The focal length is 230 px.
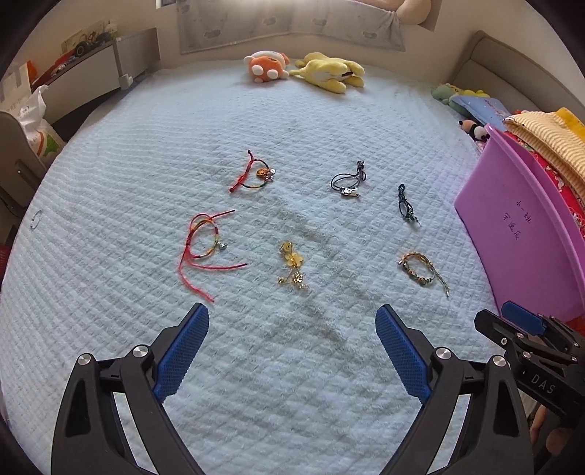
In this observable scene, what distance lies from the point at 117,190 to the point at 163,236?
0.163m

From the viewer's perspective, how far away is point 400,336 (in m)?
0.085

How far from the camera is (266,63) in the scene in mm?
527

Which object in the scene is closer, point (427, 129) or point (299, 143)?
point (299, 143)

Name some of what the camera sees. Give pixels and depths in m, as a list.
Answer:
- blanket [109, 154]: 0.351 m

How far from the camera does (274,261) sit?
264mm

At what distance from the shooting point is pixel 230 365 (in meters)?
0.196

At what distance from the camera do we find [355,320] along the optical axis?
23.3 centimetres

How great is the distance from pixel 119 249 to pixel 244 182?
0.214m

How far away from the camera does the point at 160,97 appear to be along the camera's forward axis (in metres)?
0.504

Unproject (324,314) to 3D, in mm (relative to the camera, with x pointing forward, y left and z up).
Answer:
(233, -34, -75)

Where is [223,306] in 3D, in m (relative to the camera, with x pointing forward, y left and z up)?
(0.229, 0.075, -0.067)

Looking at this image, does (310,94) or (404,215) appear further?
(310,94)

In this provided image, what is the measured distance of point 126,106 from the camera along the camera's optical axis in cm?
48.3

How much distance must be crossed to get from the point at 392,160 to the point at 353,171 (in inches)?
4.46

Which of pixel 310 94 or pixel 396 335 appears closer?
pixel 396 335

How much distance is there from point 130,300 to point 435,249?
43.2cm

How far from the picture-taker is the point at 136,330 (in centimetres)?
19.8
